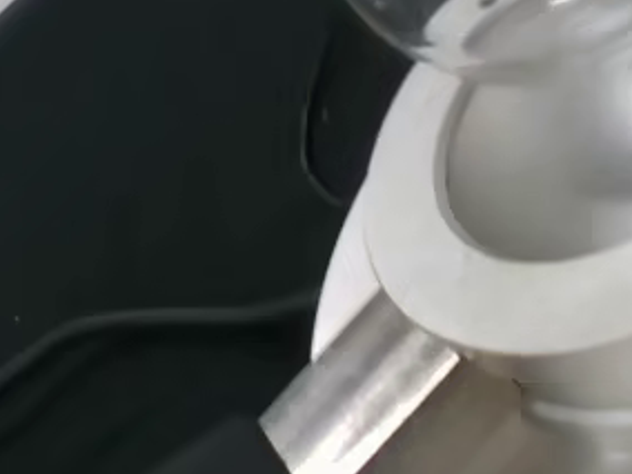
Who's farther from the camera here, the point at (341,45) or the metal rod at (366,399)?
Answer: point at (341,45)
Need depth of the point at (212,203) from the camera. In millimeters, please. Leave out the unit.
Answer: 461
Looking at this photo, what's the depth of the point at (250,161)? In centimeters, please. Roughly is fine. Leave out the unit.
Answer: 46
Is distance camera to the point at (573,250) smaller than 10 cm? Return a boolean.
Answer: false
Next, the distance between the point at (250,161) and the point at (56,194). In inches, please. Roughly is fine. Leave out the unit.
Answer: 4
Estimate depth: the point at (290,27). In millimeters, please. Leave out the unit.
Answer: 492
